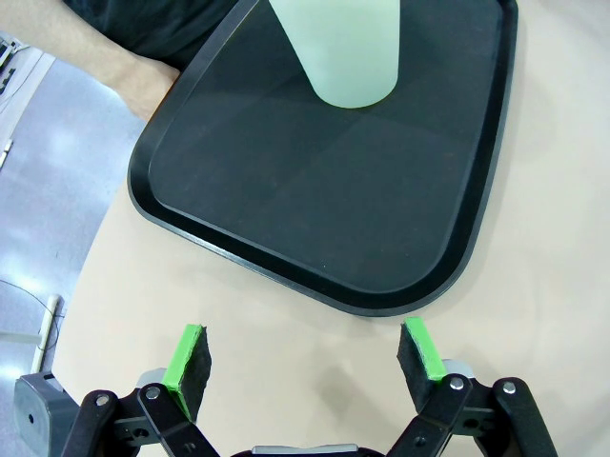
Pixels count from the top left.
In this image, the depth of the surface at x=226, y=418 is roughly 194 mm.
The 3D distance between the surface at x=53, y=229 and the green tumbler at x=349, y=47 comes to 1877 mm.
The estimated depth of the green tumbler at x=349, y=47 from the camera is 173 mm.
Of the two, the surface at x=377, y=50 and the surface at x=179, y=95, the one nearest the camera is the surface at x=377, y=50.
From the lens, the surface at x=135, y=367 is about 219 mm away.
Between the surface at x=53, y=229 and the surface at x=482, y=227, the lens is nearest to the surface at x=482, y=227.
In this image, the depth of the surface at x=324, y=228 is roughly 211 mm.
